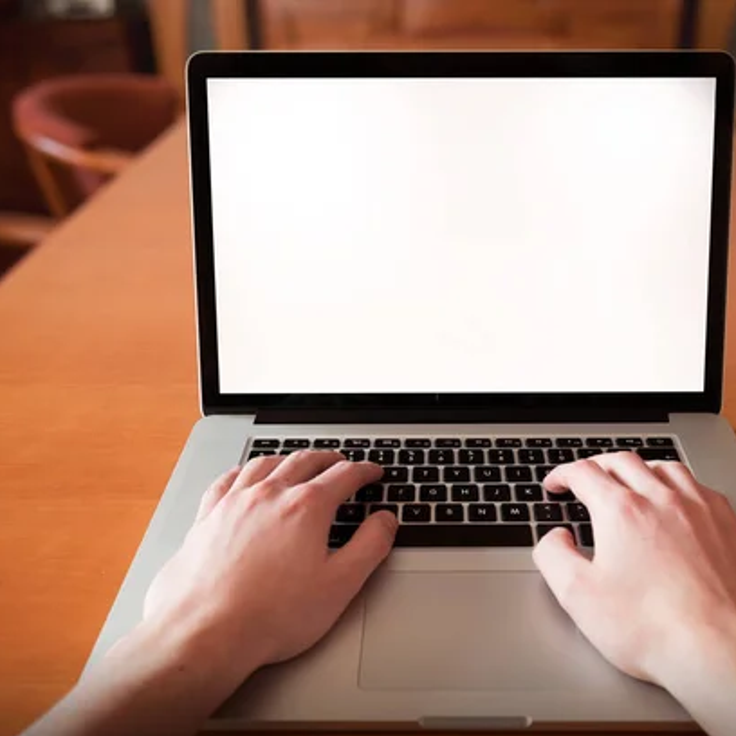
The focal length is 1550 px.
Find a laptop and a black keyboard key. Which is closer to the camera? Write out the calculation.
Laptop: pixel (464, 356), depth ≈ 101.7 cm
Black keyboard key: pixel (464, 536), depth ≈ 90.3 cm
Depths: 90.3 < 101.7
Answer: black keyboard key
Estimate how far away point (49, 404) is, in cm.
107.2
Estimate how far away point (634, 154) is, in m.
1.002
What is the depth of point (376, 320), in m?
1.016
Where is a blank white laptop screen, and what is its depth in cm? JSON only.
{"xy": [460, 233], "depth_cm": 101.6}
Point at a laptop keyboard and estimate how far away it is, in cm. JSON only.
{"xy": [466, 486], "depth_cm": 94.3}
